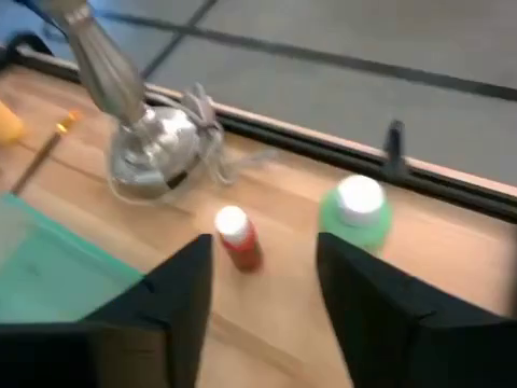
If the green bottle at pixel x=354, y=206 were mistakenly moved to exactly where the small red white-capped bottle at pixel x=235, y=227 is, would it shift to the left or right? Answer: left
Suppose the green bottle at pixel x=354, y=206 stays put and the small red white-capped bottle at pixel x=235, y=227 gets nudged toward it. Seen from the camera, does the small red white-capped bottle at pixel x=235, y=227 slide left or right? Answer: right
